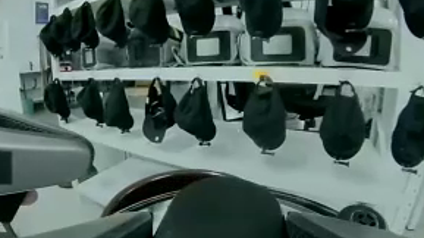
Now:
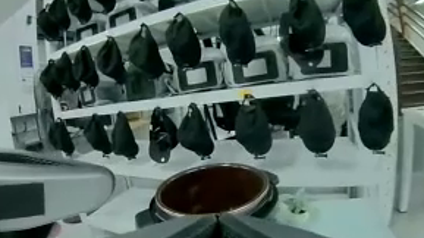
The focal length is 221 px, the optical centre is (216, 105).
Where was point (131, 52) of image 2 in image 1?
[132, 10]
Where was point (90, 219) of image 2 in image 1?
[82, 188]
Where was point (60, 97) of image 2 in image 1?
[60, 57]
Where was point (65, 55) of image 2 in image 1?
[67, 11]
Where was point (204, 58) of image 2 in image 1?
[218, 26]
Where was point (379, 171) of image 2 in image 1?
[403, 191]
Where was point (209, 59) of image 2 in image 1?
[224, 28]
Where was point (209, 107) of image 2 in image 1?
[220, 85]
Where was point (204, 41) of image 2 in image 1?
[223, 9]
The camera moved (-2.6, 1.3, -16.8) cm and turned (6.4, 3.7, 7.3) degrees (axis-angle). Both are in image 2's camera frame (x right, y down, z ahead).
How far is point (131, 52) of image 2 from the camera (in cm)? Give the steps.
In image 1: (132, 10)
Lens distortion: too large to triangulate
Estimated depth ≈ 97.5 cm
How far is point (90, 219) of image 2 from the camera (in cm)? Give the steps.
In image 1: (82, 188)
Lens distortion: too large to triangulate
Estimated depth ≈ 148.7 cm
